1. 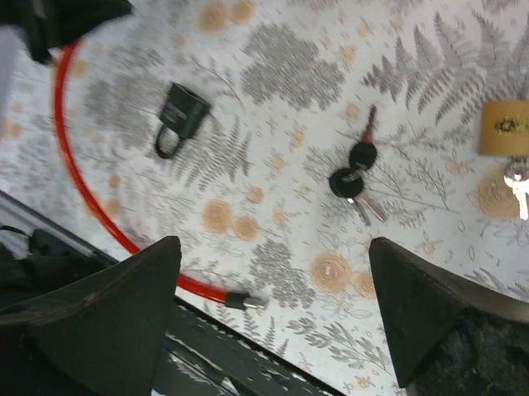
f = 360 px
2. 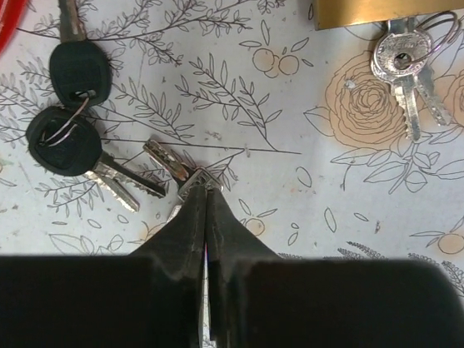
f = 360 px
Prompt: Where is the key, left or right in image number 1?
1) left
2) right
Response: 2

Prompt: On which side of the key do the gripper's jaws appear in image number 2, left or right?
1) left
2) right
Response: 2

